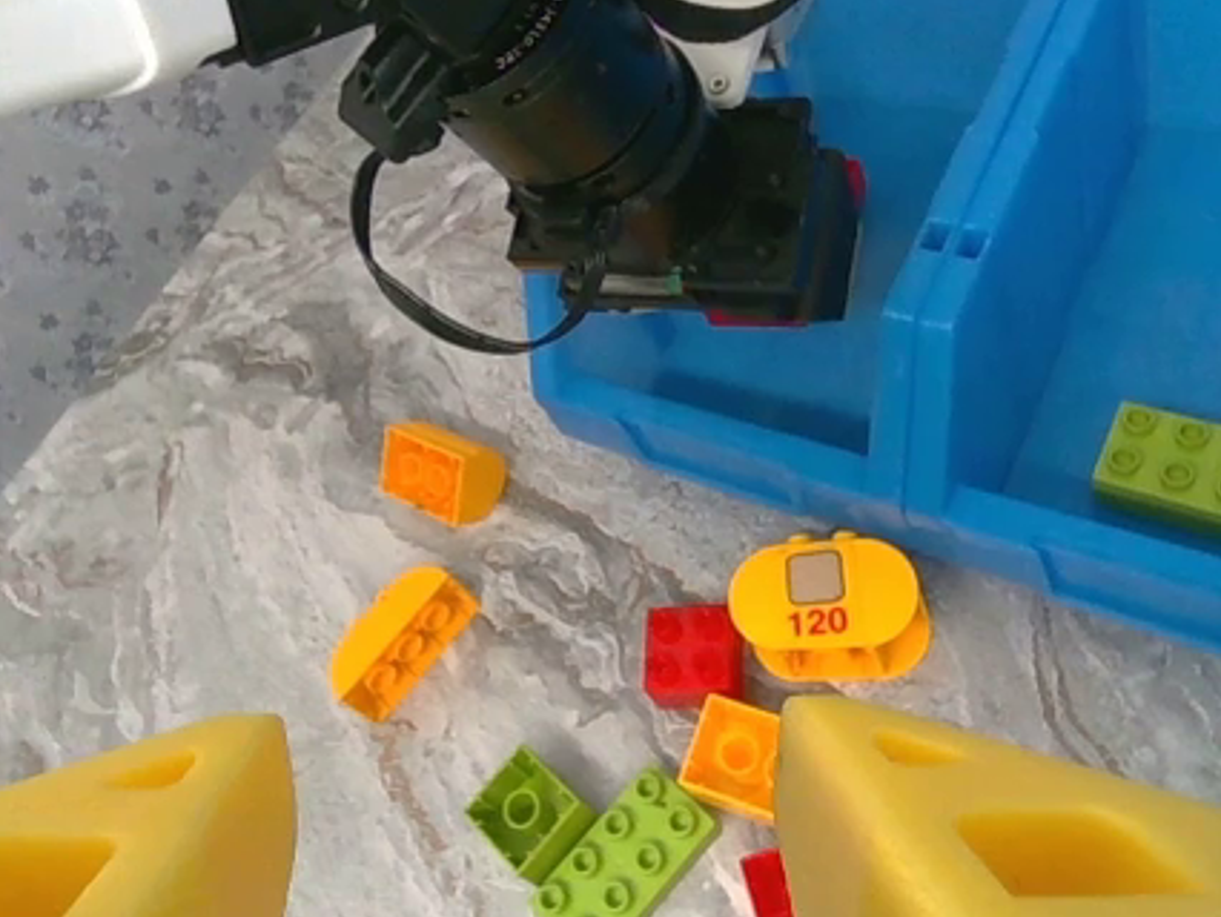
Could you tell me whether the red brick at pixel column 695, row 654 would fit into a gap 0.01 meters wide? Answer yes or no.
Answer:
No.
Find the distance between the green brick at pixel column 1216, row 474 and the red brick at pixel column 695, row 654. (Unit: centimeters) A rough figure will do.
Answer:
That's roughly 18 centimeters.
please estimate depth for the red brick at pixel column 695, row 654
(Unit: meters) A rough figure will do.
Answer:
The camera is 0.40 meters from the red brick at pixel column 695, row 654.
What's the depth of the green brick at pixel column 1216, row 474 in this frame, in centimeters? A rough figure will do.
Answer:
Estimated at 35 centimeters.
